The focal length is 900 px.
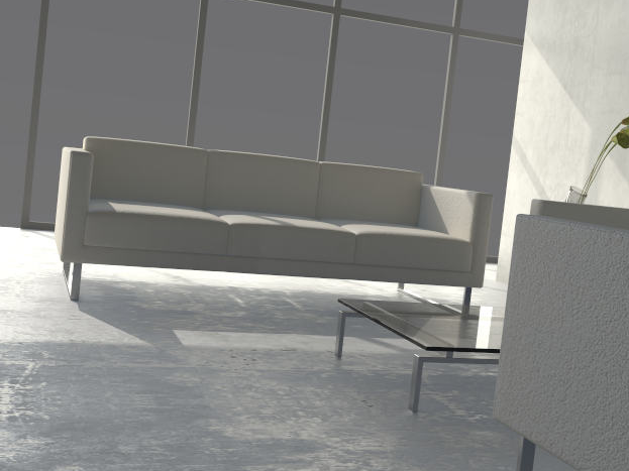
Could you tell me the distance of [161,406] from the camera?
228 centimetres

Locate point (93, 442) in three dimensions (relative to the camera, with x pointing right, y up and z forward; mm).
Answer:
(-478, -447, 1966)

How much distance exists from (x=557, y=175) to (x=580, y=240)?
3777mm

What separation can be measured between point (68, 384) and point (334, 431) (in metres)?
0.72

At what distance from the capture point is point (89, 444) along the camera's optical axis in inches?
76.8

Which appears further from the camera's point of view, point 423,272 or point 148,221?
point 423,272

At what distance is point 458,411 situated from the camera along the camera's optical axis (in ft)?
8.26

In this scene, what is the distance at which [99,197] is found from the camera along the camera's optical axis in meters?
4.15

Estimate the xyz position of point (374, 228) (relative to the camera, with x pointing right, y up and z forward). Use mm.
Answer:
(270, 32, 4050)

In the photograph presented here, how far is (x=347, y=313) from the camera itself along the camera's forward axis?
121 inches

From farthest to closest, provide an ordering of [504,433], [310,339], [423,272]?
1. [423,272]
2. [310,339]
3. [504,433]

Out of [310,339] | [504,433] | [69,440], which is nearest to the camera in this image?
[69,440]

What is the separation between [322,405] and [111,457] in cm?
71

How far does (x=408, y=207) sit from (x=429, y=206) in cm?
13

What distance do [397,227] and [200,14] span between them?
2662mm

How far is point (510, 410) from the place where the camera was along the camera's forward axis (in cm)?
183

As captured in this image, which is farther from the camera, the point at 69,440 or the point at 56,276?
the point at 56,276

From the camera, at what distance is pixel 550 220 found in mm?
1740

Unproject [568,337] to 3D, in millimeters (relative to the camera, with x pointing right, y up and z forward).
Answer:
(471, -189, 1652)

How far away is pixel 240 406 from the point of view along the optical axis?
235 centimetres

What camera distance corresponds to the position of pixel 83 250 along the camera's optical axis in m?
3.57

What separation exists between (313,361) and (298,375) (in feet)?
0.71

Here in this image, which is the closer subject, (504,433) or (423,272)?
(504,433)
